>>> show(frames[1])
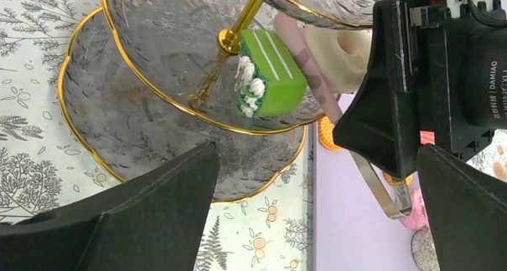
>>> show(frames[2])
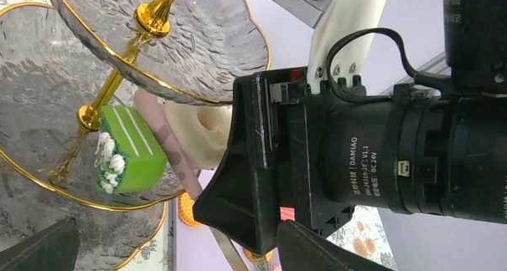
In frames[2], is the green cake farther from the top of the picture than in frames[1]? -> yes
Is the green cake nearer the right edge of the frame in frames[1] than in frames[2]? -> yes
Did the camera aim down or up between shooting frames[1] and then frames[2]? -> up
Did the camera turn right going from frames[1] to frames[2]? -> yes
